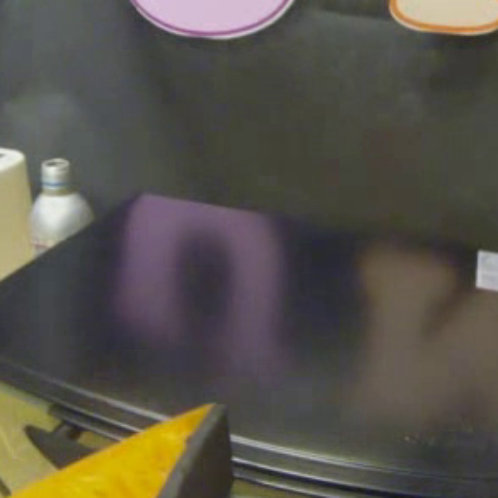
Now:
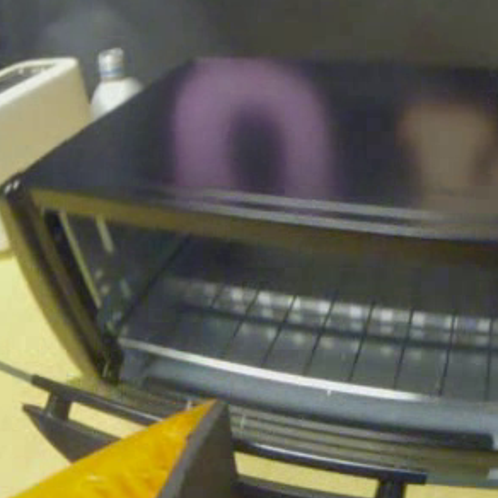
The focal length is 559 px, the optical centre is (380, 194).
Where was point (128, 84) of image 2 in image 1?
[73, 201]
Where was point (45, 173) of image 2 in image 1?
out of view
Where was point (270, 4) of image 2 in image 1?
[233, 116]
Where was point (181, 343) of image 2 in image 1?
out of view
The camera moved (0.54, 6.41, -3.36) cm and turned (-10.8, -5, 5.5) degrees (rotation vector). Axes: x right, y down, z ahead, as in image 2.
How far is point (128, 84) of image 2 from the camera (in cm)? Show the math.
Same point in image 1: (73, 201)
Lens distortion: too large to triangulate
Estimated depth ≈ 47.8 cm
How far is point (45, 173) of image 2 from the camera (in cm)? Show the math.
Same point in image 1: out of view, so can't triangulate
Estimated depth ≈ 24.5 cm
